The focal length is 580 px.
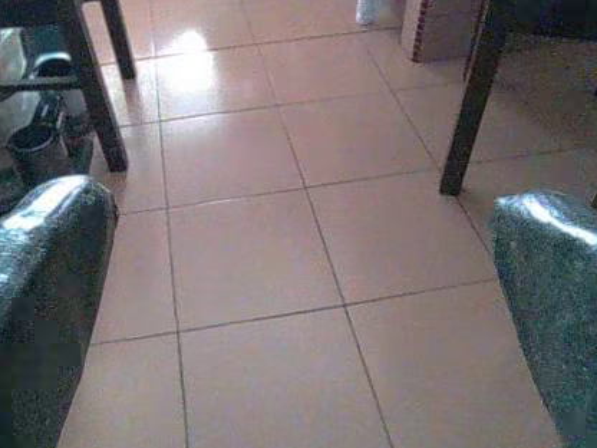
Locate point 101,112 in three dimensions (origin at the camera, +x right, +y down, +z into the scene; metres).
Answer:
(-0.343, -0.192, 0.975)

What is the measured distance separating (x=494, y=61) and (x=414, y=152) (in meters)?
0.29

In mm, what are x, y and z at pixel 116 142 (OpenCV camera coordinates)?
(-332, -147, 1033)

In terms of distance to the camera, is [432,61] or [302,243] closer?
[302,243]

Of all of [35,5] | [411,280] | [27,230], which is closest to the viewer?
[27,230]

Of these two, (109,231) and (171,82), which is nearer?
(109,231)

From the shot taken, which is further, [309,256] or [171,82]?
[171,82]

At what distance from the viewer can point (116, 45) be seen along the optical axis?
1208 millimetres

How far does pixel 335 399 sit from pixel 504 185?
50.4 cm

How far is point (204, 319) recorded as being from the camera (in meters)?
0.90

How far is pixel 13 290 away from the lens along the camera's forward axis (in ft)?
0.21

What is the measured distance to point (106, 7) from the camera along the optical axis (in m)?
1.15

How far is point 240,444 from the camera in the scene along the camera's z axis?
791mm

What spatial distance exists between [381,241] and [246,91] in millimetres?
470

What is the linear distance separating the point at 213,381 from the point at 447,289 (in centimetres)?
38.4

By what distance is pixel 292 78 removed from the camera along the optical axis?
4.158ft

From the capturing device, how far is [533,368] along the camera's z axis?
0.10 meters

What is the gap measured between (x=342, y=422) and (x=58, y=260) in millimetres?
787

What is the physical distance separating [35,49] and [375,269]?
2.573 ft

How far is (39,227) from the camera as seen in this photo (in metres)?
0.07

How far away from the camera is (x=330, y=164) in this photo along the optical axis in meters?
1.10

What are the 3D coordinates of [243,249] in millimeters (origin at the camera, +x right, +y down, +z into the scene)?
(-93, 41, 971)

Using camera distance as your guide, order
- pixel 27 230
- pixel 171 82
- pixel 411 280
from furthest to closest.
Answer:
pixel 171 82, pixel 411 280, pixel 27 230
